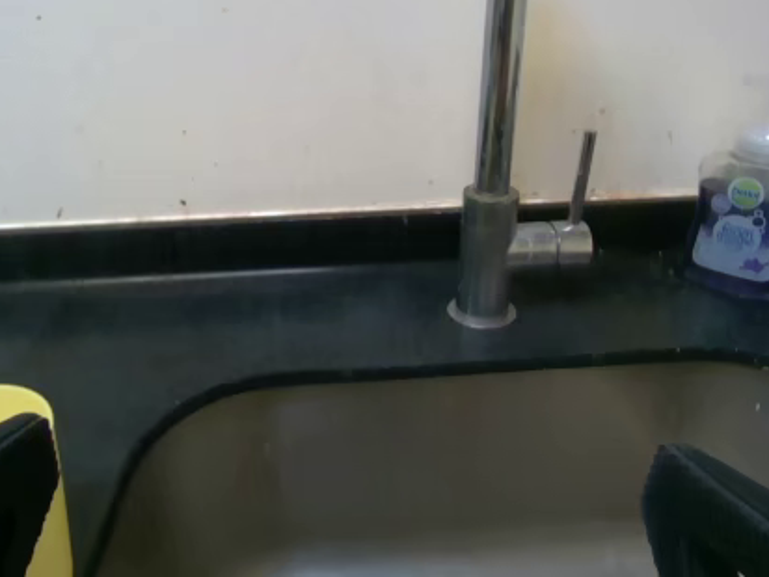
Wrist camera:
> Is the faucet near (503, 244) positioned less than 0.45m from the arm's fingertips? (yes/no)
yes
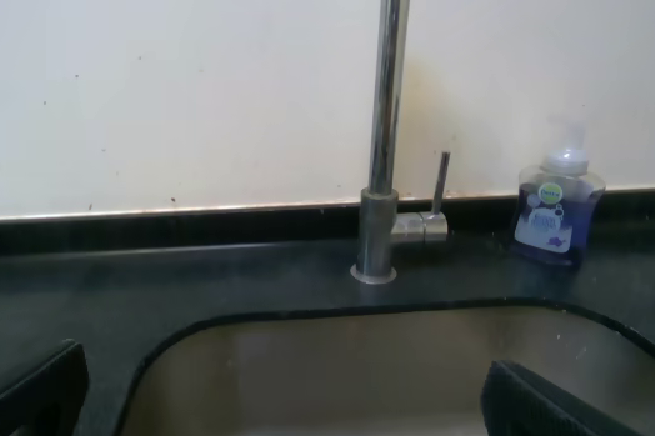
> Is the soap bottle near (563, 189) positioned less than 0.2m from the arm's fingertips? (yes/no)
no
